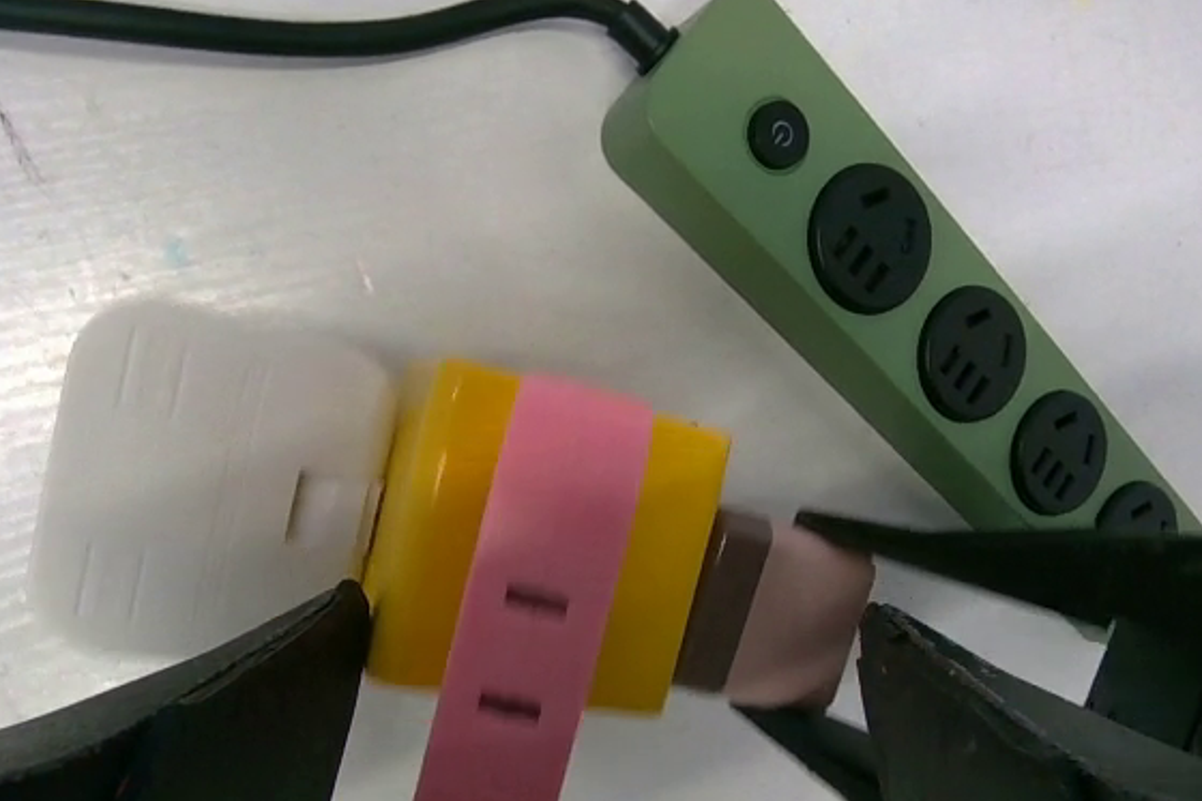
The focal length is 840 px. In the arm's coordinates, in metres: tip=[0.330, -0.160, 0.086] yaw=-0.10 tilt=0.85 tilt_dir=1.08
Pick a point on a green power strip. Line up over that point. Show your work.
Green power strip: at (741, 138)
Spot straight below the gripper: (608, 613)
Gap right in the image ~ 0.046 m
Gap up in the image ~ 0.100 m
Image right, in the arm's axes = (cos(yaw), sin(yaw)) = (cos(-0.10), sin(-0.10)) = (0.995, -0.100)
Image up, in the arm's axes = (-sin(yaw), cos(yaw)) = (0.100, 0.995)
Move = gap right * image right + gap up * image up = 0.046 * (0.995, -0.100) + 0.100 * (0.100, 0.995) = (0.056, 0.095) m
New position = tip + move = (0.330, -0.160) + (0.056, 0.095) = (0.386, -0.065) m
Length of the move = sqrt(0.056**2 + 0.095**2) = 0.110 m
Lined up to begin with (within 0.02 m)? 0.110 >= 0.02, so no
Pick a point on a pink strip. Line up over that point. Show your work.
Pink strip: at (574, 458)
Spot straight below the gripper: (608, 613)
Gap right in the image ~ -0.012 m
Gap up in the image ~ 0.029 m
Image right, in the arm's axes = (cos(yaw), sin(yaw)) = (cos(-0.10), sin(-0.10)) = (0.995, -0.100)
Image up, in the arm's axes = (-sin(yaw), cos(yaw)) = (0.100, 0.995)
Move = gap right * image right + gap up * image up = -0.012 * (0.995, -0.100) + 0.029 * (0.100, 0.995) = (-0.009, 0.030) m
New position = tip + move = (0.330, -0.160) + (-0.009, 0.030) = (0.321, -0.130) m
Length of the move = sqrt((-0.009)**2 + 0.030**2) = 0.031 m
Lined up to begin with (within 0.02 m)? 0.031 >= 0.02, so no
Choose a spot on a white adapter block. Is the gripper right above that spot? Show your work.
White adapter block: at (220, 447)
Spot straight below the gripper: (608, 613)
Gap right in the image ~ -0.065 m
Gap up in the image ~ 0.029 m
Image right, in the arm's axes = (cos(yaw), sin(yaw)) = (cos(-0.10), sin(-0.10)) = (0.995, -0.100)
Image up, in the arm's axes = (-sin(yaw), cos(yaw)) = (0.100, 0.995)
Move = gap right * image right + gap up * image up = -0.065 * (0.995, -0.100) + 0.029 * (0.100, 0.995) = (-0.062, 0.035) m
New position = tip + move = (0.330, -0.160) + (-0.062, 0.035) = (0.268, -0.125) m
Length of the move = sqrt((-0.062)**2 + 0.035**2) = 0.071 m
Lined up (within 0.02 m)? 0.071 >= 0.02, so no
